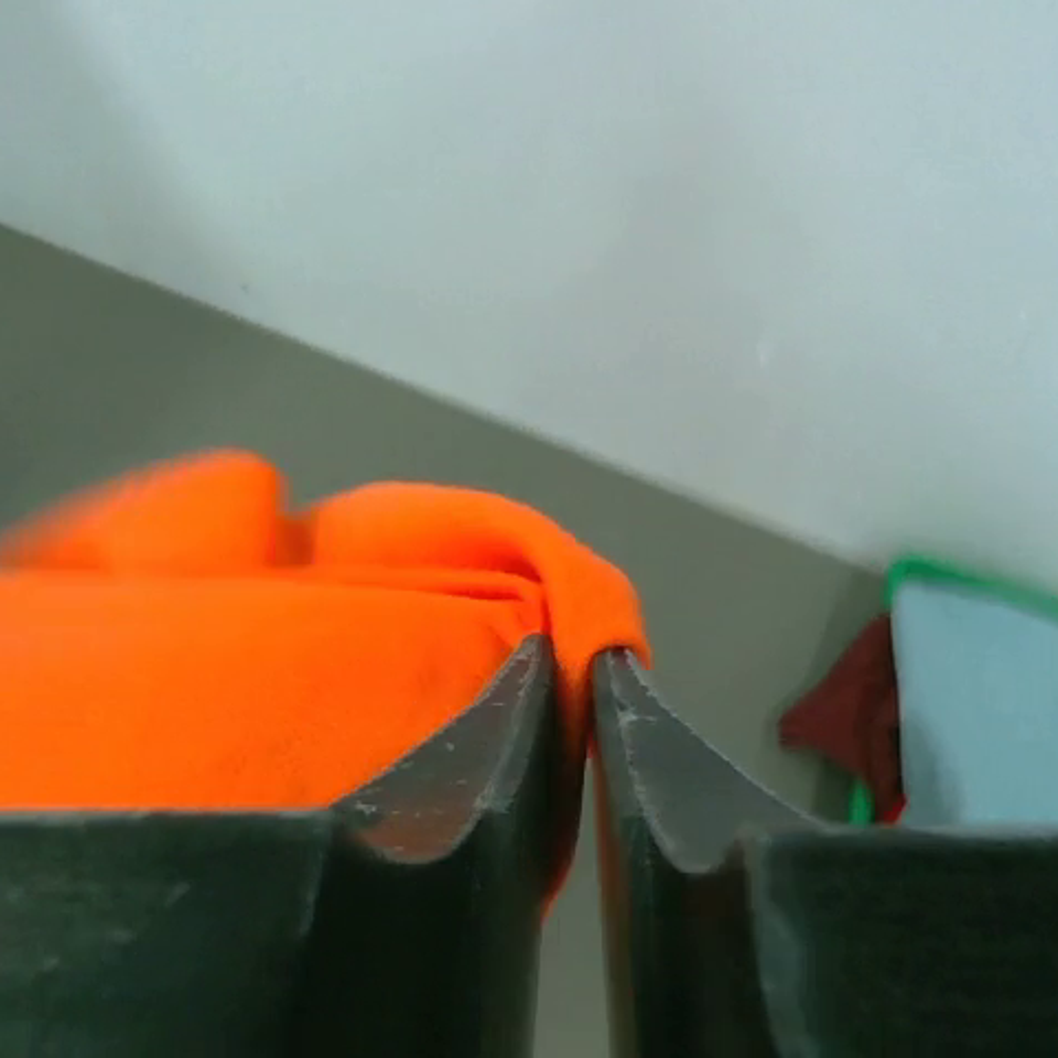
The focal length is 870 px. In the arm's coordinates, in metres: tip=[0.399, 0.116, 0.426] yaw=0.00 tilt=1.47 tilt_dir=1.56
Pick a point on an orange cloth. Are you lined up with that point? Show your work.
Orange cloth: pixel (168, 644)
Spot straight below the gripper: (571, 653)
Offset right in the image ~ -0.086 m
Offset up in the image ~ 0.020 m
Image right, in the arm's axes = (cos(yaw), sin(yaw)) = (cos(0.00), sin(0.00)) = (1.000, 0.000)
Image up, in the arm's axes = (-sin(yaw), cos(yaw)) = (0.000, 1.000)
Move = offset right * image right + offset up * image up = -0.086 * (1.000, 0.000) + 0.020 * (0.000, 1.000) = (-0.086, 0.020) m
New position = tip + move = (0.399, 0.116) + (-0.086, 0.020) = (0.313, 0.136) m
Distance to move = sqrt((-0.086)**2 + 0.020**2) = 0.088 m
Lined up (within 0.02 m)? 0.088 >= 0.02, so no
